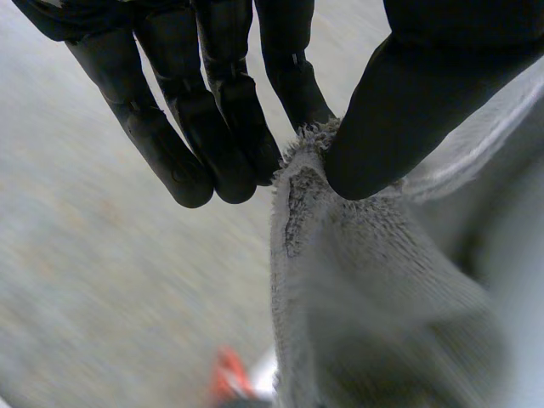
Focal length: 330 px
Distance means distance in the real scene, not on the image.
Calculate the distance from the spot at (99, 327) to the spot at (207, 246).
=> 23.1 centimetres
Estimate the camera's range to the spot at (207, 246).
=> 62.7 centimetres
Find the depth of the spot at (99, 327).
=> 57.5 centimetres
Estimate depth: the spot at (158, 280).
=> 60.3 centimetres
